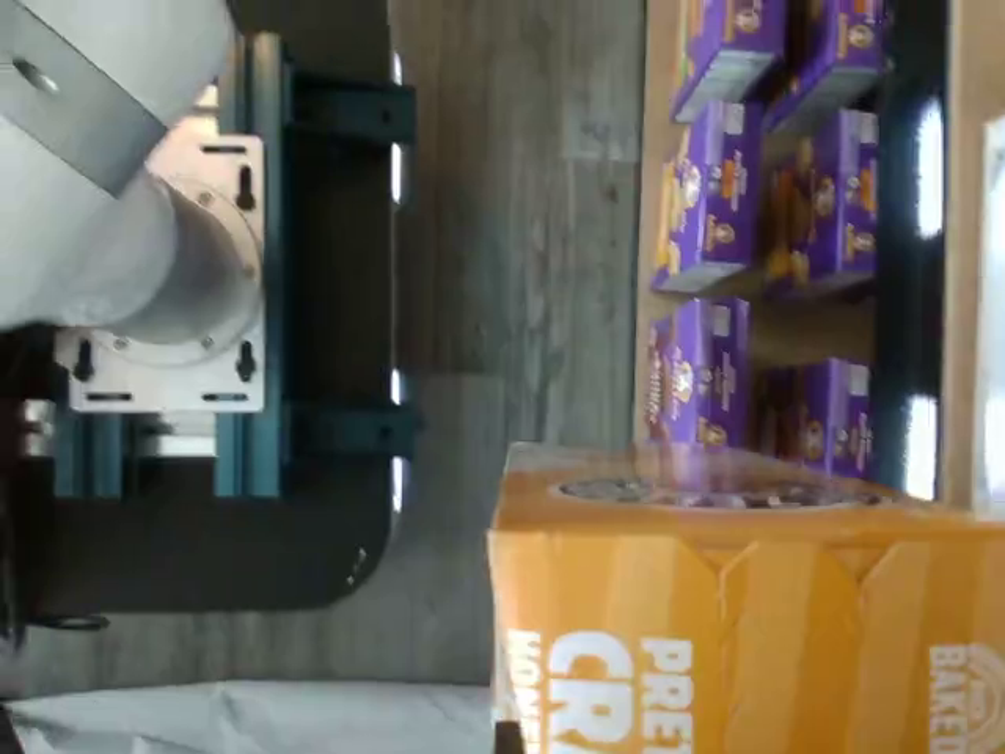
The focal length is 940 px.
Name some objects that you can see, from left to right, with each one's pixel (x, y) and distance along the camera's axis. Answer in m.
white plastic sheet: [223, 718], 1.020 m
purple box: [699, 384], 0.809 m
purple box: [708, 228], 0.812 m
purple box: [726, 46], 0.820 m
purple box: [833, 401], 0.813 m
purple box: [834, 54], 0.831 m
purple box: [840, 250], 0.821 m

